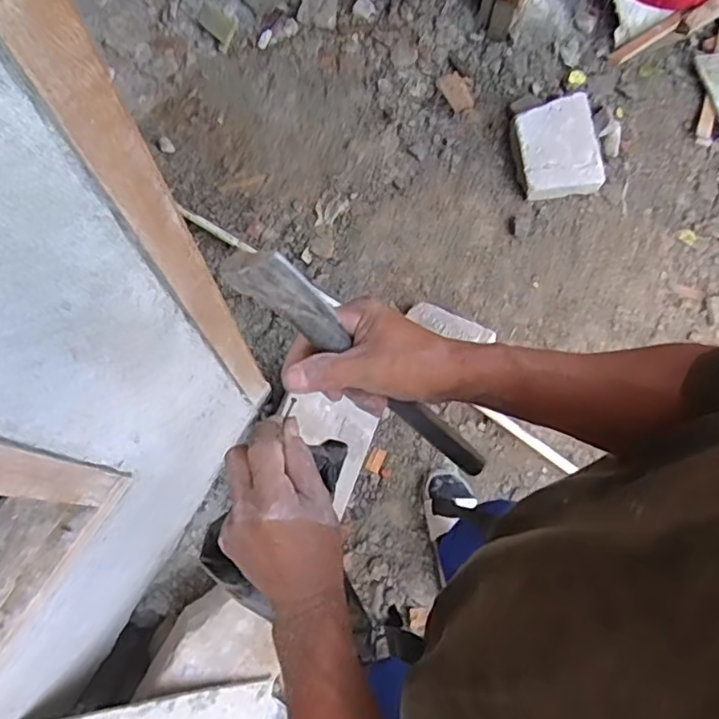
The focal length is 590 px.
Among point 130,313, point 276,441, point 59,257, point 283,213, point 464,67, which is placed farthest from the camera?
point 464,67

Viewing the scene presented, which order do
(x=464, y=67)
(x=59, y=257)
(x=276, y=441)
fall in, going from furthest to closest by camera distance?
1. (x=464, y=67)
2. (x=59, y=257)
3. (x=276, y=441)

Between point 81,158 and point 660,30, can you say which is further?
point 660,30

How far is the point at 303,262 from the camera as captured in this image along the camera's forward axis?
53.91 inches

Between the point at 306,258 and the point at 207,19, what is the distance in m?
0.713

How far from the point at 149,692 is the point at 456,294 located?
96.9 centimetres

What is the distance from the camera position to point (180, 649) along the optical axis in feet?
3.439

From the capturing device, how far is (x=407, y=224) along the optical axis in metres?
1.391

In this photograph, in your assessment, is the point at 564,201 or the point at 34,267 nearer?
the point at 34,267

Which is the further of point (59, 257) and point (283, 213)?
point (283, 213)

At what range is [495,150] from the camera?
58.27 inches

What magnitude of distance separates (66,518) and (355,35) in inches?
53.59

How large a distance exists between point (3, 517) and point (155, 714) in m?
0.471

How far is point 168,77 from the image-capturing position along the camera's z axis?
1524 millimetres

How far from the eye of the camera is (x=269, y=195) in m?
1.400

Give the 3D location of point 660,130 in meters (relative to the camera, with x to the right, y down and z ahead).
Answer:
(0.786, -0.602, 1.521)

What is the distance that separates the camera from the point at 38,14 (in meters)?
0.305

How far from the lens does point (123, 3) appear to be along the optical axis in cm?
156.5

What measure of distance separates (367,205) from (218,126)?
0.433 metres

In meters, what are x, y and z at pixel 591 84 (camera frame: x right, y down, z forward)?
(0.608, -0.725, 1.519)

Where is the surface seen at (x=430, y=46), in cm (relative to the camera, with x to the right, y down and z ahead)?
(18.9, -83.3, 152.9)

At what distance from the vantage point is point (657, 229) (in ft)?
4.852

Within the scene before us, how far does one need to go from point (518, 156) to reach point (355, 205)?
43.3 cm
